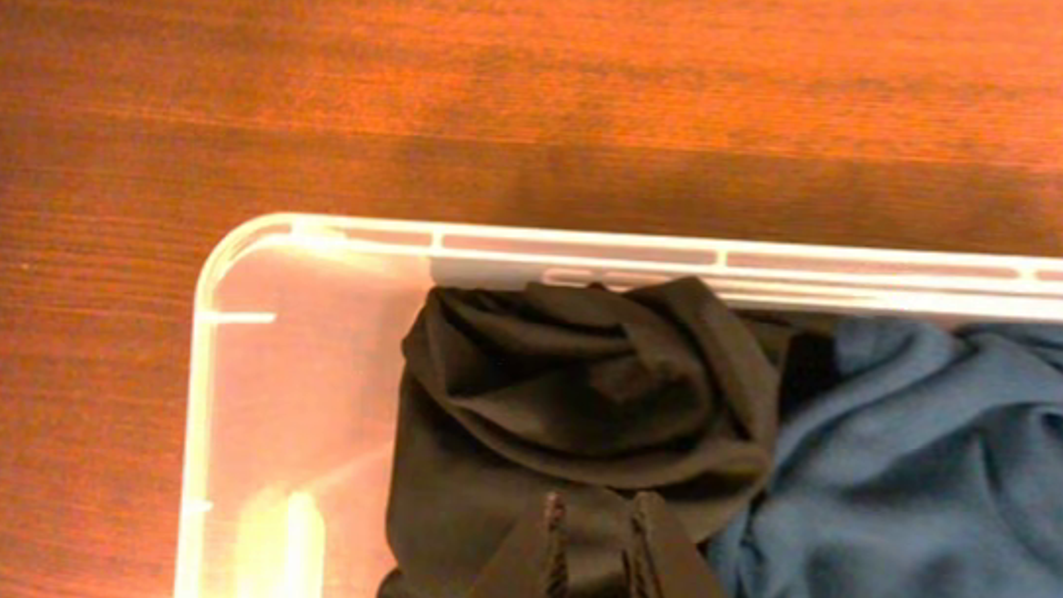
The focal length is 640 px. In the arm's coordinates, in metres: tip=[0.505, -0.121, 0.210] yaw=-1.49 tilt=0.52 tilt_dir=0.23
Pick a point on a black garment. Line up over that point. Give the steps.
Black garment: pixel (591, 395)
Where the gripper would land: (632, 423)
Error right in the image ≈ -0.014 m
Error up in the image ≈ 0.009 m
Image right, in the arm's axes = (cos(yaw), sin(yaw)) = (cos(-1.49), sin(-1.49)) = (0.081, -0.997)
Image up, in the arm's axes = (-sin(yaw), cos(yaw)) = (0.997, 0.081)
Move = error right × image right + error up × image up = -0.014 × (0.081, -0.997) + 0.009 × (0.997, 0.081) = (0.008, 0.015) m
Goal = tip + move = (0.505, -0.121) + (0.008, 0.015) = (0.513, -0.106) m
Length of the move = √(0.008² + 0.015²) = 0.017 m
Lined up already (within 0.02 m)? 0.017 < 0.02, so yes
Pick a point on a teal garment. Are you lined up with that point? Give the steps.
Teal garment: pixel (918, 542)
Where the gripper would land: (632, 423)
Error right in the image ≈ 0.101 m
Error up in the image ≈ -0.044 m
Image right, in the arm's axes = (cos(yaw), sin(yaw)) = (cos(-1.49), sin(-1.49)) = (0.081, -0.997)
Image up, in the arm's axes = (-sin(yaw), cos(yaw)) = (0.997, 0.081)
Move = error right × image right + error up × image up = 0.101 × (0.081, -0.997) + (-0.044) × (0.997, 0.081) = (-0.036, -0.104) m
Goal = tip + move = (0.505, -0.121) + (-0.036, -0.104) = (0.469, -0.225) m
Length of the move = √((-0.036)² + (-0.104)²) = 0.110 m
Lined up (within 0.02 m)? 0.110 ≥ 0.02, so no
